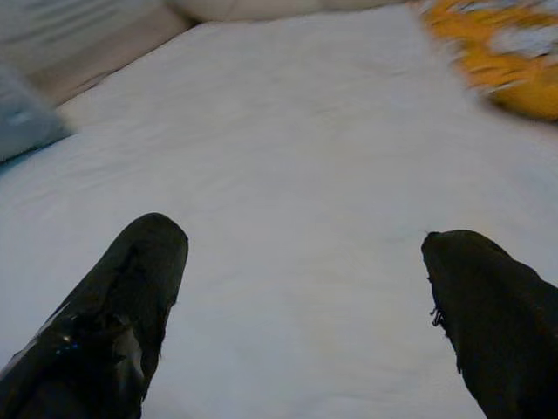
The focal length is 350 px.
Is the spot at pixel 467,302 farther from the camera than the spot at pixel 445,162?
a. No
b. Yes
a
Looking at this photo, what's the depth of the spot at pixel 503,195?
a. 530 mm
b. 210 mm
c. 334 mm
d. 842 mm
c
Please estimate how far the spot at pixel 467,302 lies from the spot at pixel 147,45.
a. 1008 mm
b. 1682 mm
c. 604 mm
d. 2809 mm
a
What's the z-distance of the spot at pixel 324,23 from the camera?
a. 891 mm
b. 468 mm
a
